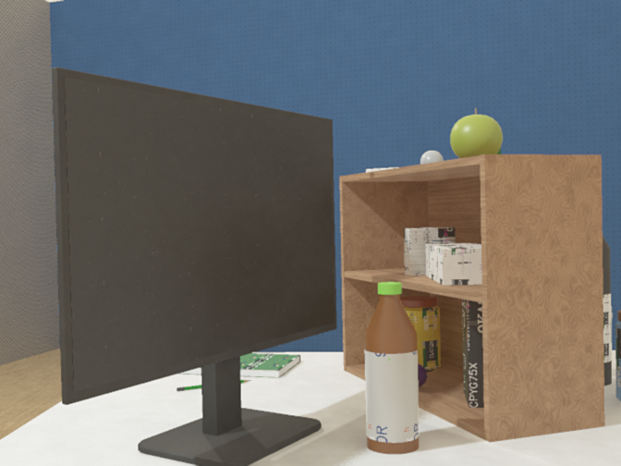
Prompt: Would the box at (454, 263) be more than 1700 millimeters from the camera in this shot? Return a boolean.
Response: false

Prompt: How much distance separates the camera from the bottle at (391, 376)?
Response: roughly 931 millimeters

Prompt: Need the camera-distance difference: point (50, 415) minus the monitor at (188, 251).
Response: roughly 216 millimeters

